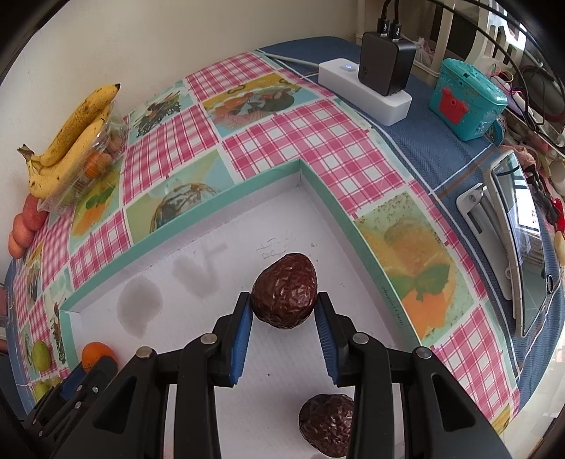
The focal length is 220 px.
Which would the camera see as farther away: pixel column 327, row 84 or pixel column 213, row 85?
pixel column 213, row 85
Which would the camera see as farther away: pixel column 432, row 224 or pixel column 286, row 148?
pixel column 286, row 148
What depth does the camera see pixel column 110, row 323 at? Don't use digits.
six inches
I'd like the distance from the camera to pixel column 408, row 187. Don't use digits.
six inches
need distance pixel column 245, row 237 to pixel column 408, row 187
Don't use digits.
six inches
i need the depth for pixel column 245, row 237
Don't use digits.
six inches
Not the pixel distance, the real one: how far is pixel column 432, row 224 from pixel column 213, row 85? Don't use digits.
thirteen inches
